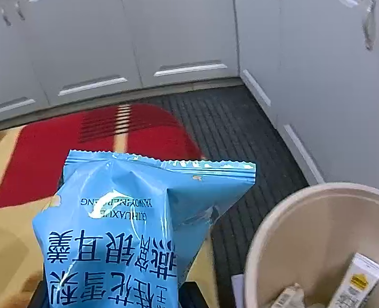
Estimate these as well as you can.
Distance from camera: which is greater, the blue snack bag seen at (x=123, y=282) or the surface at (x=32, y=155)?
the surface at (x=32, y=155)

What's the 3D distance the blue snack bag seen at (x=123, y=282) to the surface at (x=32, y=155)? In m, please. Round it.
My estimate is 0.27 metres.

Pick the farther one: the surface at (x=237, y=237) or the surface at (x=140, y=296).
The surface at (x=237, y=237), by depth.

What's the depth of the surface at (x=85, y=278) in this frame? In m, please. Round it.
I'd say 0.09 metres.

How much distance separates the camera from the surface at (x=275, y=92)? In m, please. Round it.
About 1.05 metres.

